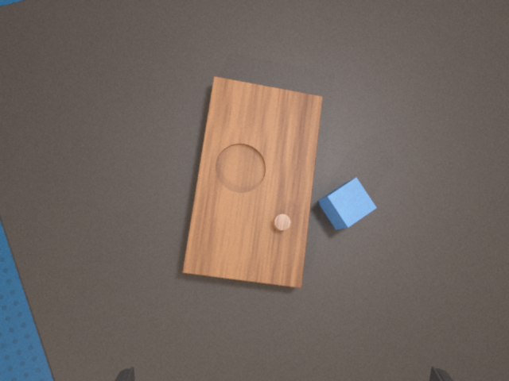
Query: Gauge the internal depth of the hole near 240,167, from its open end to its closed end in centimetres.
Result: ~0.4 cm
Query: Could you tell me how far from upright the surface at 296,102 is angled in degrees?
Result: ~90°
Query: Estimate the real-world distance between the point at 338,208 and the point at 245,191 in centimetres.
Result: ~7.1 cm
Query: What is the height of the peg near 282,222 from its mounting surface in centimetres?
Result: ~0.7 cm
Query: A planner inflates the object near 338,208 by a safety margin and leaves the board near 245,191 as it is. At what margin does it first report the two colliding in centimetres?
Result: ~0.9 cm
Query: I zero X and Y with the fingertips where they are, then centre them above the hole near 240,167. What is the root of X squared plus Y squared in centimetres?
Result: ~9.6 cm
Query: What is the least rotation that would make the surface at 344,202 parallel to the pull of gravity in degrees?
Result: ~90°
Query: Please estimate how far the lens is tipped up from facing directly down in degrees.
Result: ~12°
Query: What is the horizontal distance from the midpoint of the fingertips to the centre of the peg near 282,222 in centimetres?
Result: ~6.7 cm
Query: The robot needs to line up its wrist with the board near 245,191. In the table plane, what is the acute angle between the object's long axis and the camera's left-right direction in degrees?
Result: ~82°
